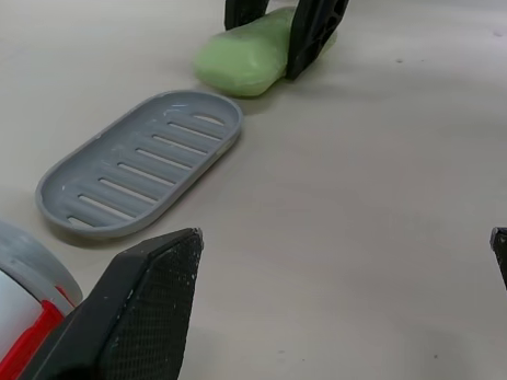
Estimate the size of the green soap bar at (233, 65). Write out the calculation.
True span ≈ 5.2 cm
Edges: (200, 80), (288, 43)
Span in pixels = sqrt((288 - 200)^2 + (80 - 43)^2) = 95 px
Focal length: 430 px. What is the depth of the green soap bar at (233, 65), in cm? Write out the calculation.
Depth = focal length * true span / span in pixels = 430 * 5.2 / 95 = 23.5 cm
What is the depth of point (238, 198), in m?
0.175
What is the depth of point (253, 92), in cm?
22.5
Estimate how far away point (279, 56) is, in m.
0.231
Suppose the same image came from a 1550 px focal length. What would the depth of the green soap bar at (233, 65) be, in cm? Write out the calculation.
Depth = focal length * true span / span in pixels = 1550 * 5.2 / 95 = 84.8 cm
